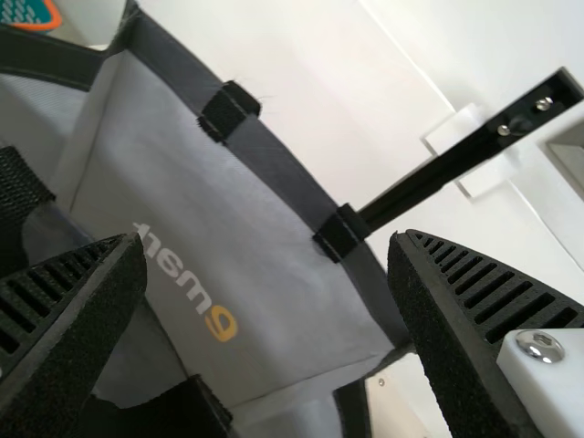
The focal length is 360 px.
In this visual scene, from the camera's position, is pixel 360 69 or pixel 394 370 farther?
pixel 394 370

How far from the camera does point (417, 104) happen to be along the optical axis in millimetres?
462

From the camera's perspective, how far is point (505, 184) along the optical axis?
433 millimetres

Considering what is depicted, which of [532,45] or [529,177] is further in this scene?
[529,177]

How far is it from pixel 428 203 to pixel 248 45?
378mm

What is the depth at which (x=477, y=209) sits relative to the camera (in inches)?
18.36

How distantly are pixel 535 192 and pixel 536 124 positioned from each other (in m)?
0.207

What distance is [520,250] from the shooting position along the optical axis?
0.458m

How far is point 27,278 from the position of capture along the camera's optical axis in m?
0.084

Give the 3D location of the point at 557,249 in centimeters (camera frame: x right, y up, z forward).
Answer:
(32.4, -3.8, 43.3)

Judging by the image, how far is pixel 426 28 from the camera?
1.620 feet

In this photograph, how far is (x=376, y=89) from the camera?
48.7 centimetres

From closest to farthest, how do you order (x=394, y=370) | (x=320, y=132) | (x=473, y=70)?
1. (x=473, y=70)
2. (x=320, y=132)
3. (x=394, y=370)

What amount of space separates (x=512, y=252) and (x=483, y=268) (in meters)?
0.449

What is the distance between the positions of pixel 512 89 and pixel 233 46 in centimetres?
42.9

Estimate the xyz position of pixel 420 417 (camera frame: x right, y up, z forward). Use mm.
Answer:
(251, -392, 700)

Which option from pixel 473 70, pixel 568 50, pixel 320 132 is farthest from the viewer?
pixel 320 132

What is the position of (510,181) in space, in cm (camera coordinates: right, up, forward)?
(26.3, 4.5, 43.0)

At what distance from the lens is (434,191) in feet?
1.601

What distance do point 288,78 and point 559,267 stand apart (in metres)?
0.456

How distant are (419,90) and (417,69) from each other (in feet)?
0.083

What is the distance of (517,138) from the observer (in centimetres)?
40.2
